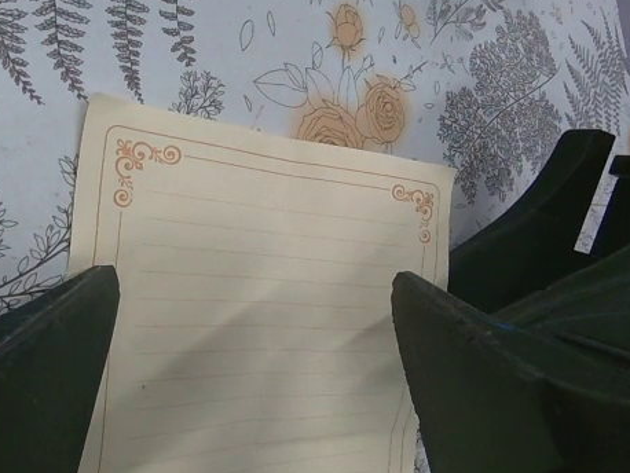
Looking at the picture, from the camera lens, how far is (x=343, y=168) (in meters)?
0.22

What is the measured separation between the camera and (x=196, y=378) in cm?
16.9

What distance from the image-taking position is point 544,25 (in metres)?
0.36

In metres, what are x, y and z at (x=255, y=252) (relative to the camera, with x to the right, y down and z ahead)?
(-0.021, 0.005, 0.186)

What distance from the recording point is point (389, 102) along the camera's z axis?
242mm

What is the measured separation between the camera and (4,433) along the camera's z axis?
8.3 centimetres

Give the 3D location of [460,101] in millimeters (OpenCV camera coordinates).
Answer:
(74, -70, 283)

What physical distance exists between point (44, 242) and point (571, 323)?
0.15 m

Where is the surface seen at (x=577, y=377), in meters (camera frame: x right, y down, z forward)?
(0.037, 0.020, 0.081)

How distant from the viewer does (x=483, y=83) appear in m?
0.30

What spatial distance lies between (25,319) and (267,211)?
0.10 metres

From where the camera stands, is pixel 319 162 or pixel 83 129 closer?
pixel 83 129

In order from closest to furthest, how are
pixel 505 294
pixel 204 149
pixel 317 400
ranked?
pixel 204 149 < pixel 317 400 < pixel 505 294

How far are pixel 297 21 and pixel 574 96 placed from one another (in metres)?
0.26

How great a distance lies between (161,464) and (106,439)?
21mm

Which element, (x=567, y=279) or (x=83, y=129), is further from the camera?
(x=567, y=279)

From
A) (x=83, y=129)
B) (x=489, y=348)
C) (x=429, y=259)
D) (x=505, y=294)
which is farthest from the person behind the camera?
(x=429, y=259)

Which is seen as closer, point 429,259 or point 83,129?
point 83,129

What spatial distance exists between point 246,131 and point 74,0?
6.8 centimetres

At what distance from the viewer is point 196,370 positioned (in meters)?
0.17

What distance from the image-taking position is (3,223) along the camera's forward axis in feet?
0.42

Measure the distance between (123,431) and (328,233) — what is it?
0.10m

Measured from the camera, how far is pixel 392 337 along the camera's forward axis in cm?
23.8
